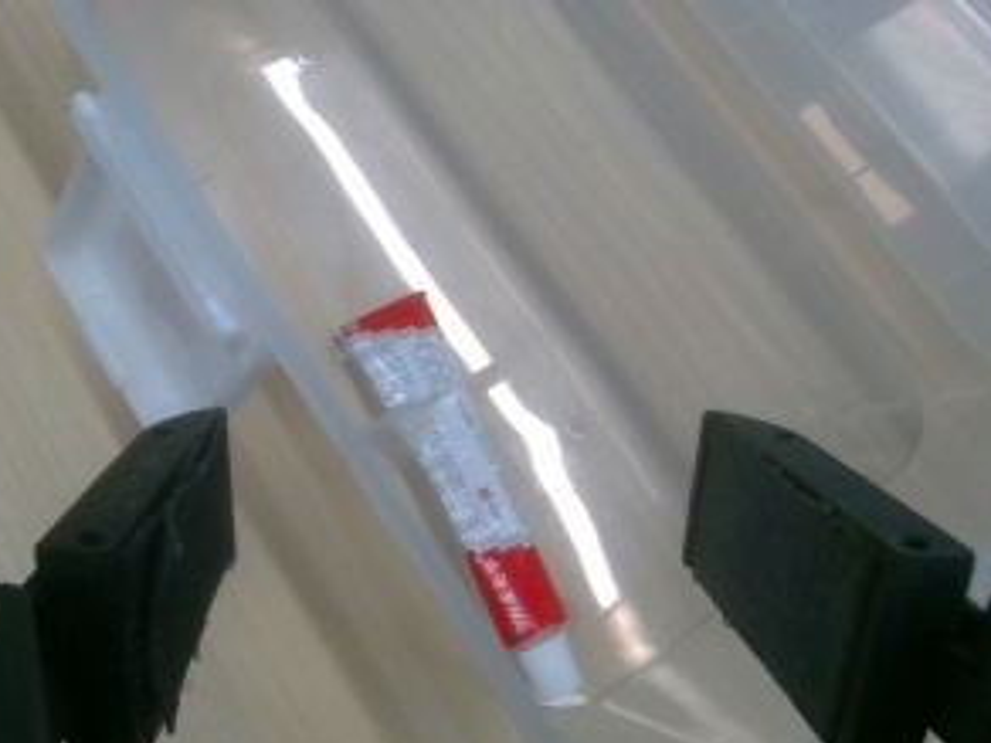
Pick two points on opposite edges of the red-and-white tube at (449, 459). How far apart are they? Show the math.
Actual size: about 12.6 cm
Edge pixels: (377, 314), (568, 697)
Apparent size = sqrt((568 - 377)^2 + (697 - 314)^2) = 428 px
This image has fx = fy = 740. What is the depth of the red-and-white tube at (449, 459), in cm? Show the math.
Depth = focal length * actual size / apparent size = 740 * 12.6 / 428 = 21.8 cm
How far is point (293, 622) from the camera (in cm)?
22.5
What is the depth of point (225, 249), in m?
0.144
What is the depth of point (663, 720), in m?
0.224
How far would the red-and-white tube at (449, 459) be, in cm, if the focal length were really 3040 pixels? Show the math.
Depth = focal length * actual size / apparent size = 3040 * 12.6 / 428 = 89.5 cm
